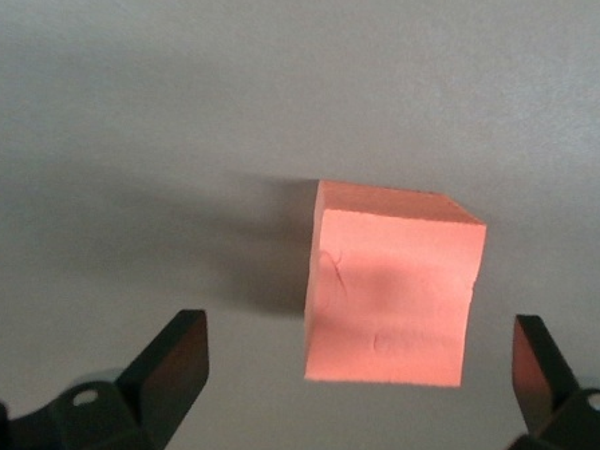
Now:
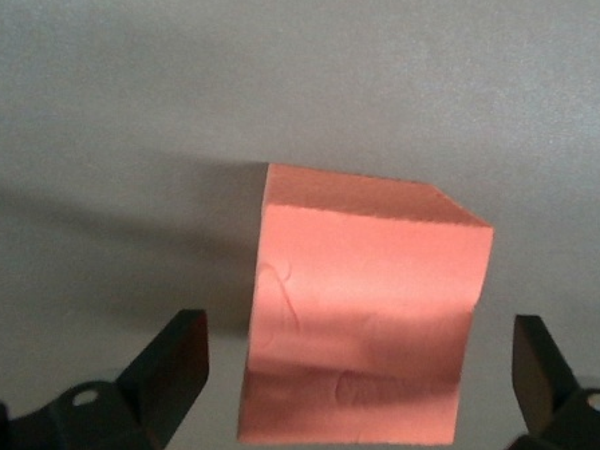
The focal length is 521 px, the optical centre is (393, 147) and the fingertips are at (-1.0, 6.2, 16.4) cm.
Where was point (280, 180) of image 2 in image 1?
[329, 192]
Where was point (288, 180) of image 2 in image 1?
[335, 192]
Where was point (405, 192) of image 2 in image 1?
[423, 200]
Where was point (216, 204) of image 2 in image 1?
[281, 210]
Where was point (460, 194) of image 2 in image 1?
[467, 202]
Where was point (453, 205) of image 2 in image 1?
[459, 210]
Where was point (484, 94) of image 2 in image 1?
[485, 122]
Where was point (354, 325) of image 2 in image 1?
[385, 295]
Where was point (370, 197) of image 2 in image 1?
[396, 204]
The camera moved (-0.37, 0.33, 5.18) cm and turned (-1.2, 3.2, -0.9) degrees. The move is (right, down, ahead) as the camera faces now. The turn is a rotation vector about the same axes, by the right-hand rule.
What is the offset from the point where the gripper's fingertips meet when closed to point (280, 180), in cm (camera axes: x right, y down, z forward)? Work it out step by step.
In image 1: (329, 192)
Lens distortion: small
Without the rotation = (329, 192) rotated by (1.2, -3.2, 0.9) degrees = (299, 180)
Parallax in x = 299 − 280 = 19 px
Pixels from centre = 299 − 393 = -94 px
Depth = (focal length × move right − pixels from centre × move ahead) ÷ parallax = (521 × (-0.37) − (-94) × 5.18) ÷ 19 = (-192.77 − (-486.92)) ÷ 19 = 294.15 ÷ 19 = 15.5 cm
Right of the camera = (x − centre x) × depth ÷ focal length = (280 − 393) × 15.5 ÷ 521 = -3.4 cm
Down from the camera = (y − centre y) × depth ÷ focal length = (180 − 147) × 15.5 ÷ 521 = 1.0 cm
From the fingertips = (right, down, depth) − fingertips = (-3.4, 1.0, 15.5) − (-1.0, 6.2, 16.4) = (-2.4, -5.2, -0.9) cm
Would closing now pinch that exact spot? no
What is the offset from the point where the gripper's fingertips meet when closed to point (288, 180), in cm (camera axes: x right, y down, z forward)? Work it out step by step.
In image 1: (335, 192)
Lens distortion: small
Without the rotation = (335, 192) rotated by (1.2, -3.2, 0.9) degrees = (305, 180)
Parallax in x = 305 − 288 = 17 px
Pixels from centre = 305 − 393 = -88 px
Depth = (focal length × move right − pixels from centre × move ahead) ÷ parallax = (521 × (-0.37) − (-88) × 5.18) ÷ 17 = (-192.77 − (-455.84)) ÷ 17 = 263.07 ÷ 17 = 15.5 cm
Right of the camera = (x − centre x) × depth ÷ focal length = (288 − 393) × 15.5 ÷ 521 = -3.1 cm
Down from the camera = (y − centre y) × depth ÷ focal length = (180 − 147) × 15.5 ÷ 521 = 1.0 cm
From the fingertips = (right, down, depth) − fingertips = (-3.1, 1.0, 15.5) − (-1.0, 6.2, 16.4) = (-2.1, -5.2, -0.9) cm
Would closing now pinch that exact spot? no
